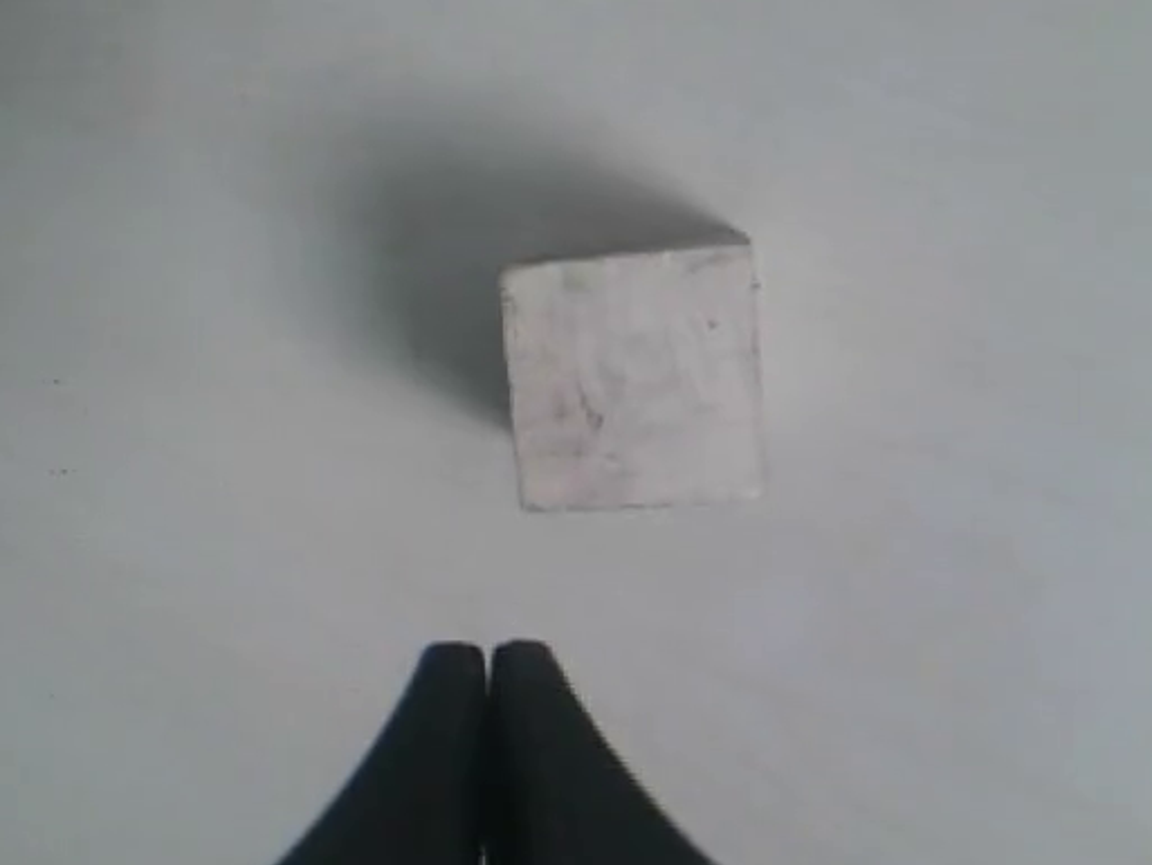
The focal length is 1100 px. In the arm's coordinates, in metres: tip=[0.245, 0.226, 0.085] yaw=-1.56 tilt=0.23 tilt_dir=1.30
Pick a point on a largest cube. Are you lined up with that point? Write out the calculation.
Largest cube: at (632, 349)
Spot straight below the gripper: (553, 519)
Error right in the image ≈ 0.010 m
Error up in the image ≈ 0.028 m
Image right, in the arm's axes = (cos(yaw), sin(yaw)) = (cos(-1.56), sin(-1.56)) = (0.011, -1.000)
Image up, in the arm's axes = (-sin(yaw), cos(yaw)) = (1.000, 0.011)
Move = error right * image right + error up * image up = 0.010 * (0.011, -1.000) + 0.028 * (1.000, 0.011) = (0.028, -0.010) m
Target = tip + move = (0.245, 0.226) + (0.028, -0.010) = (0.273, 0.216) m
Distance to move = sqrt(0.028^2 + (-0.010)^2) = 0.030 m
Lined up (within 0.02 m)? 0.030 >= 0.02, so no
